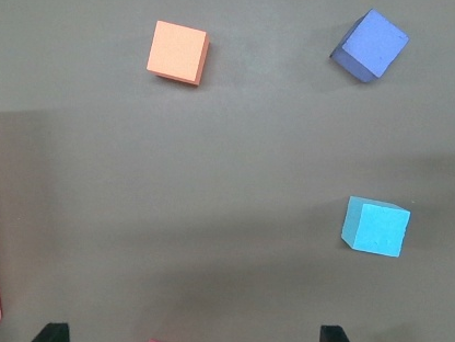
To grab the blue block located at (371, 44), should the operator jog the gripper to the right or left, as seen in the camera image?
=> right
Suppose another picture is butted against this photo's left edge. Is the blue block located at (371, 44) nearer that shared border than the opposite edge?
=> no
